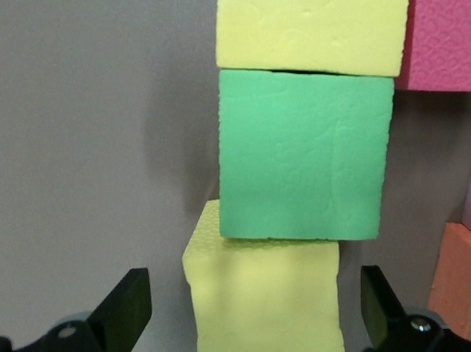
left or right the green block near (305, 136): Right
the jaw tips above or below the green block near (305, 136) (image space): Below
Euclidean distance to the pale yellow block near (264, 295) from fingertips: 32 millimeters
